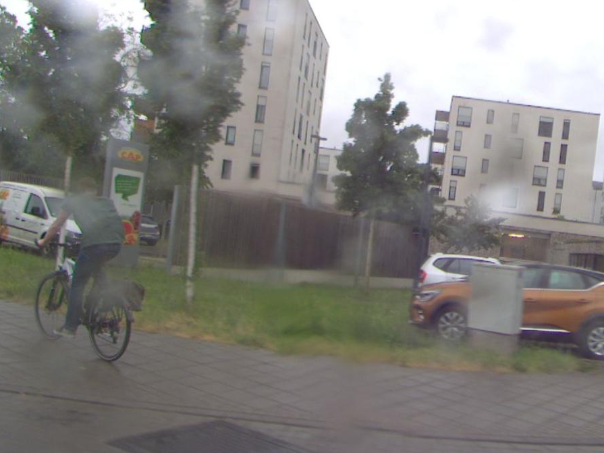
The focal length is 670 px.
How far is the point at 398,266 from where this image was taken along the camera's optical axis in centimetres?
2672

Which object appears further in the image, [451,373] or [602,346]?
[602,346]

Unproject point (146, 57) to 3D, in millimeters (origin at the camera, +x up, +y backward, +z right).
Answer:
(2424, -10849, -2258)

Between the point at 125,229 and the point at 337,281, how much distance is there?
57.4 feet

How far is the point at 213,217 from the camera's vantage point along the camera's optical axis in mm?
20048

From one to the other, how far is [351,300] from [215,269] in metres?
4.41

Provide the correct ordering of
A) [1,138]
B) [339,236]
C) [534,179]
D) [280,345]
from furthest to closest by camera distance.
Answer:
[534,179] → [1,138] → [339,236] → [280,345]

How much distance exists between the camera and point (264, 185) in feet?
197

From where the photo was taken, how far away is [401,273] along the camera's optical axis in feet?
88.3

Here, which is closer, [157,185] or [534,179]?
[157,185]

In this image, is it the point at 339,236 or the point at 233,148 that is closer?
the point at 339,236

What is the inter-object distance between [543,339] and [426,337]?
2.08m

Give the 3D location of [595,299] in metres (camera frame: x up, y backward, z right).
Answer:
(-1.21, -10.91, 5.10)

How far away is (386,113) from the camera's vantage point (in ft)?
61.7

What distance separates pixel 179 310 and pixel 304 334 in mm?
2041

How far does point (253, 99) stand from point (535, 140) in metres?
35.1

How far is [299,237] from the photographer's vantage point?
22549mm

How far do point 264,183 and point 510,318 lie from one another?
51.1 metres

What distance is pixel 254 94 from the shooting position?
2377 inches

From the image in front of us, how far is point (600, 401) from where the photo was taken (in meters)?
6.84

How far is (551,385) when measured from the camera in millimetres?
7508

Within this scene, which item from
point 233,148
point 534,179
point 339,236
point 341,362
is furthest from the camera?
point 534,179

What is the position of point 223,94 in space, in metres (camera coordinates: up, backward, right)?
(1.88, -10.49, -1.11)
